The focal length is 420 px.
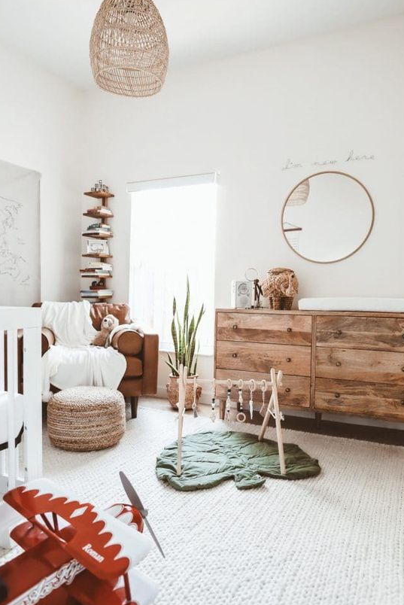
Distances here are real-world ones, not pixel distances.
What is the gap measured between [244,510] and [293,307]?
180 cm

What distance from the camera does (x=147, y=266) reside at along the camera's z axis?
4.07 meters

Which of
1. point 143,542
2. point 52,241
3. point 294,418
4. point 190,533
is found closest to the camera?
point 143,542

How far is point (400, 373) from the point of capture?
2.58 metres

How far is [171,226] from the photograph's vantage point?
395cm

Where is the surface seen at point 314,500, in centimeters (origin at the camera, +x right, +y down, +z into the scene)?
(52, 91, 196)

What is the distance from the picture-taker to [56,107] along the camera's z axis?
404cm

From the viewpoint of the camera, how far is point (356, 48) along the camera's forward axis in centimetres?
318

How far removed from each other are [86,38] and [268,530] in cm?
371

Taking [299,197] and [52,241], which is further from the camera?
[52,241]

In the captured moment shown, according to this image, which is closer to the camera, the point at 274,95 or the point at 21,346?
the point at 21,346

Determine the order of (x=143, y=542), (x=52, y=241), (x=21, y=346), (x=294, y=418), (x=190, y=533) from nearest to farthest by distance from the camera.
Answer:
(x=143, y=542)
(x=190, y=533)
(x=21, y=346)
(x=294, y=418)
(x=52, y=241)

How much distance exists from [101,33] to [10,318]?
152 cm

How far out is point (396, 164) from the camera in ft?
10.1

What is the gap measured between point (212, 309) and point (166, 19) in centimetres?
229

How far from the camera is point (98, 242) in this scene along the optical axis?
13.6ft

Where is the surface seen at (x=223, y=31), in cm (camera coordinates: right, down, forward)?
(17, -211, 327)

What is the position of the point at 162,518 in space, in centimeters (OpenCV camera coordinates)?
(-16, 91, 178)

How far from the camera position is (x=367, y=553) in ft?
5.14

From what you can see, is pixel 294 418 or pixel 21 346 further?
pixel 294 418

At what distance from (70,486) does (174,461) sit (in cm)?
55

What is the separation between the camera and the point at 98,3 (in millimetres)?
2974

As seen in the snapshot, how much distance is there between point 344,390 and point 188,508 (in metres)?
1.35
